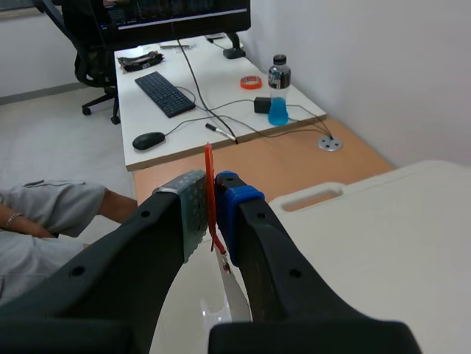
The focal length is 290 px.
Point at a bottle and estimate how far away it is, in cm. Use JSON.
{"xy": [280, 71], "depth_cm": 83.9}
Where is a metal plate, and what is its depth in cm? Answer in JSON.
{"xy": [327, 144], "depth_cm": 88.5}
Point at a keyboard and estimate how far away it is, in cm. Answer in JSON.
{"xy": [163, 92], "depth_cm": 115.0}
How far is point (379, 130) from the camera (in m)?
0.82
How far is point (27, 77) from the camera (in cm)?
263.4
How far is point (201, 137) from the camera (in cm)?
93.4
